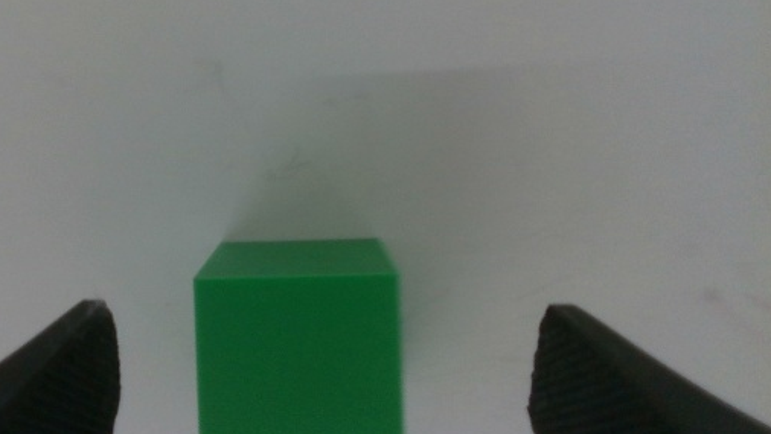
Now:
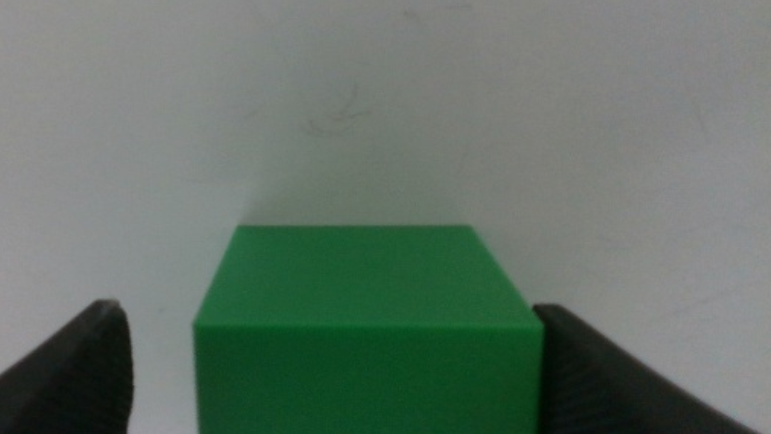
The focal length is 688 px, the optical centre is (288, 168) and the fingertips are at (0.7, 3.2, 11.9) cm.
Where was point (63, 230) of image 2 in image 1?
[99, 248]
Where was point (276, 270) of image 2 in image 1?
[246, 260]
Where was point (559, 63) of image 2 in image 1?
[428, 130]
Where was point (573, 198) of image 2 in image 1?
[446, 217]
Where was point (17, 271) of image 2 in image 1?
[65, 278]
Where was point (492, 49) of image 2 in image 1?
[384, 122]
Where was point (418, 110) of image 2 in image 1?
[339, 162]
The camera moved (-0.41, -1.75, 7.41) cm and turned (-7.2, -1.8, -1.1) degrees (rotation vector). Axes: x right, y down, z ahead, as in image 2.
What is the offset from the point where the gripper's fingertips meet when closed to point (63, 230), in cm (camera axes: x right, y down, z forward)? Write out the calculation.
Match in image 1: (99, 248)
Lens distortion: small
Corrected for the turn = (99, 248) rotated by (7.2, 1.8, 1.1) degrees = (123, 158)
Shift in y = 158 - 230 = -72 px
Pixels from centre = 158 - 168 = -10 px
Depth = (focal length * move down - pixels from centre * move ahead) / shift = (688 * (-1.75) - (-10) * 7.41) / (-72) = (-1204 - (-74.1)) / (-72) = -1129.9 / (-72) = 15.7 cm
Right of the camera = (x - centre x) * depth / focal length = (63 - 288) * 15.7 / 688 = -5.1 cm
Down from the camera = (y - centre y) * depth / focal length = (230 - 168) * 15.7 / 688 = 1.4 cm
Offset = (right, down, depth) - fingertips = (-5.1, 1.4, 15.7) - (0.7, 3.2, 11.9) = (-5.8, -1.8, 3.8) cm
Between the fingers? no
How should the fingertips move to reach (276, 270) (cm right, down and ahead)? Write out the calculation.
Match in image 1: (246, 260)
Lens distortion: small
Corrected for the turn = (246, 260) rotated by (7.2, 1.8, 1.1) degrees = (267, 172)
Shift in y = 172 - 270 = -98 px
Pixels from centre = 172 - 168 = 4 px
Depth = (focal length * move down - pixels from centre * move ahead) / shift = (688 * (-1.75) - 4 * 7.41) / (-98) = (-1204 - 29.64) / (-98) = -1233.64 / (-98) = 12.6 cm
Right of the camera = (x - centre x) * depth / focal length = (276 - 288) * 12.6 / 688 = -0.2 cm
Down from the camera = (y - centre y) * depth / focal length = (270 - 168) * 12.6 / 688 = 1.9 cm
Offset = (right, down, depth) - fingertips = (-0.2, 1.9, 12.6) - (0.7, 3.2, 11.9) = (-0.9, -1.3, 0.7) cm
Between the fingers? maybe
